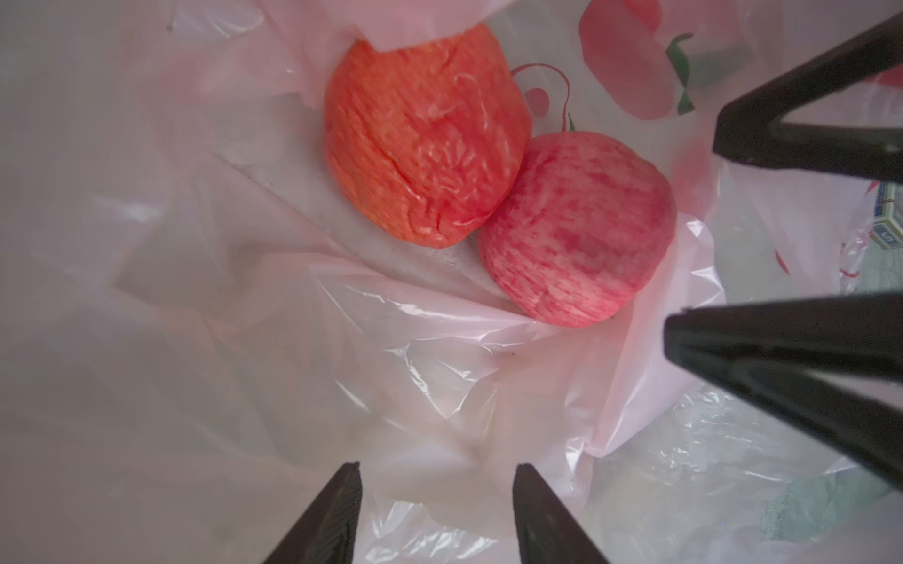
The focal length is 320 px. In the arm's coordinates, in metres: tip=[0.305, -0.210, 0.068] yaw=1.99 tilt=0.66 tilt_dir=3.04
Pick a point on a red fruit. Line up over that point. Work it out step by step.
Red fruit: at (575, 239)
Spot straight below the gripper: (399, 421)
Error right in the image ≈ 0.056 m
Error up in the image ≈ 0.072 m
Image right, in the arm's axes = (cos(yaw), sin(yaw)) = (cos(1.99), sin(1.99)) = (-0.407, 0.913)
Image up, in the arm's axes = (-sin(yaw), cos(yaw)) = (-0.913, -0.407)
Move = error right * image right + error up * image up = 0.056 * (-0.407, 0.913) + 0.072 * (-0.913, -0.407) = (-0.089, 0.022) m
New position = tip + move = (0.305, -0.210) + (-0.089, 0.022) = (0.216, -0.188) m
Distance to move = sqrt((-0.089)^2 + 0.022^2) = 0.092 m
Already lined up (within 0.02 m)? 0.092 >= 0.02, so no
